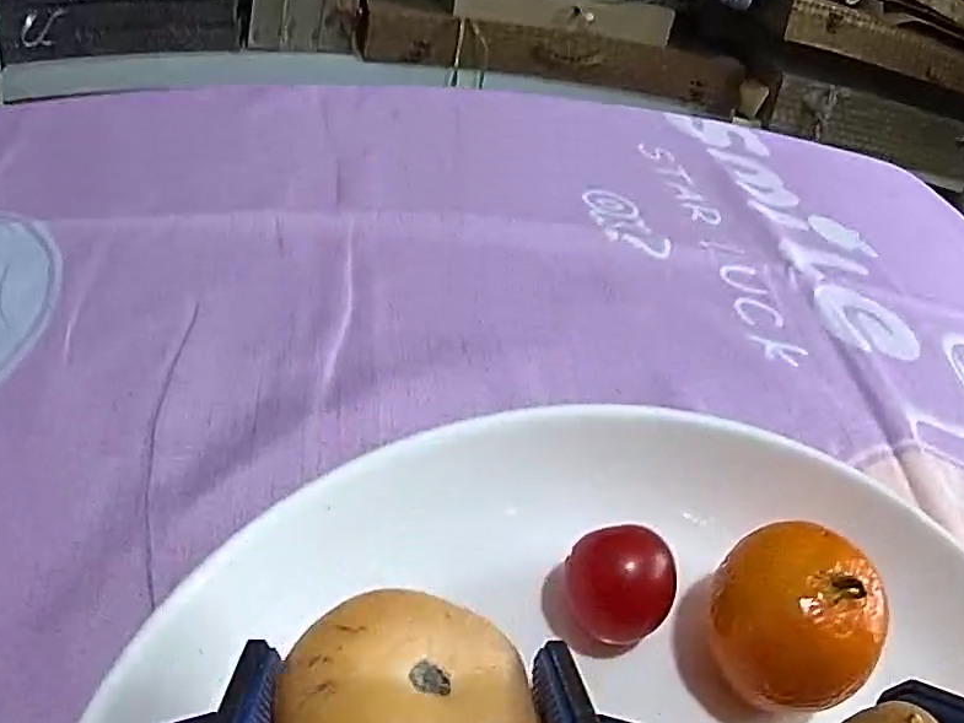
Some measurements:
**Question:** If the arm must stay on the far side of the small red cherry tomato at (621, 582) from the orange mandarin at (800, 616), which side of the small red cherry tomato at (621, 582) should it be on, left or right?
**Answer:** Left.

**Question:** Is the orange mandarin at (800, 616)'s pixel column index in the image lower than the small red cherry tomato at (621, 582)'s?
**Answer:** No.

